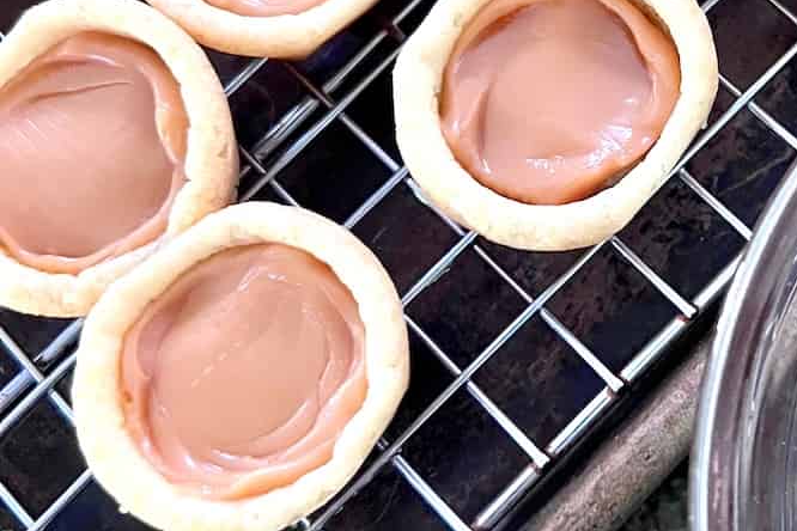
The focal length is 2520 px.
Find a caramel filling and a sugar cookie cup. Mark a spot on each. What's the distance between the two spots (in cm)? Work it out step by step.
Caramel filling: pixel (244, 372), depth ~ 32.6 cm
Sugar cookie cup: pixel (150, 290), depth ~ 32.7 cm
Gap across the image ~ 1.6 cm
Depth gap = 32.7 - 32.6 = 0.1 cm
Straight-line distance = sqrt(gap across the image**2 + depth gap**2) = sqrt(1.6**2 + 0.1**2) = 1.6 cm
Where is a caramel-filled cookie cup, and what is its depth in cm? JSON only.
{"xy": [242, 374], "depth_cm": 32.6}
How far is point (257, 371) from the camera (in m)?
0.326
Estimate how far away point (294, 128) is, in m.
0.349
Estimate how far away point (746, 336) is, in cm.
30.4
